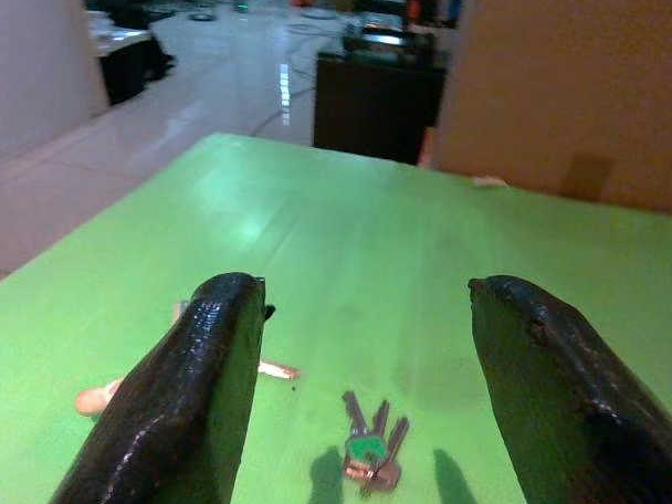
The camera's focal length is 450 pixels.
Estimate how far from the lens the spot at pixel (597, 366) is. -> It's roughly 65 millimeters from the lens.
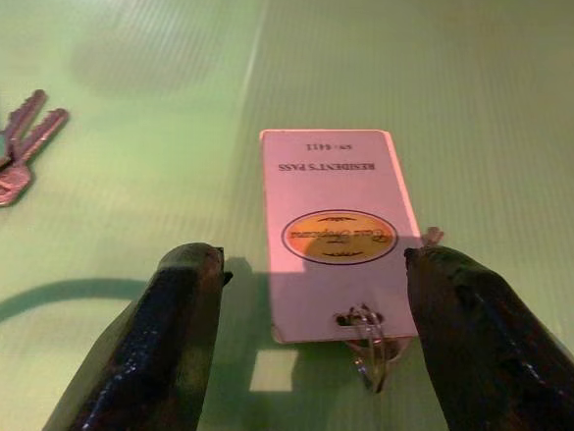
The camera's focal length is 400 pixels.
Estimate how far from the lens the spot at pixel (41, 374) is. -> It's roughly 102 millimeters from the lens.
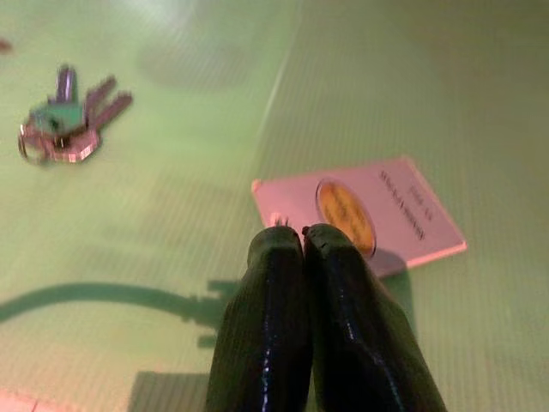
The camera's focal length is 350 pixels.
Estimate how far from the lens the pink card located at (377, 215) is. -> It's roughly 140 millimeters from the lens.
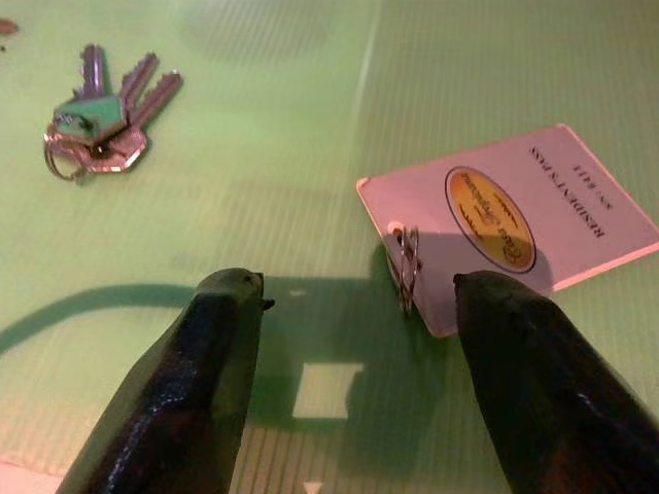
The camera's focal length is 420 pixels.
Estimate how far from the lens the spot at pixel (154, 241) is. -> It's roughly 123 millimeters from the lens.
